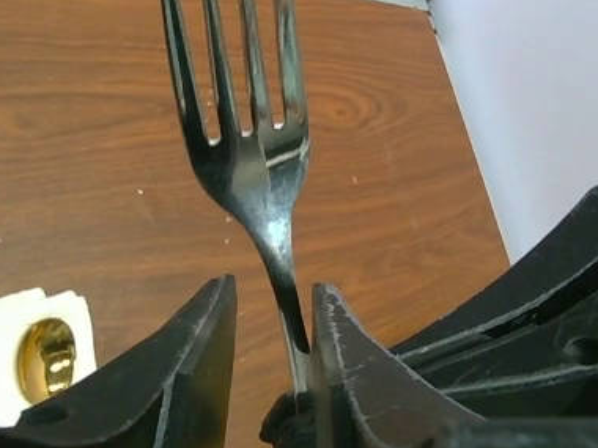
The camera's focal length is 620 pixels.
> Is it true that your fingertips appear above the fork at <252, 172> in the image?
no
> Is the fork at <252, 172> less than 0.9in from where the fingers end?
no
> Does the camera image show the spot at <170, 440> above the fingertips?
no
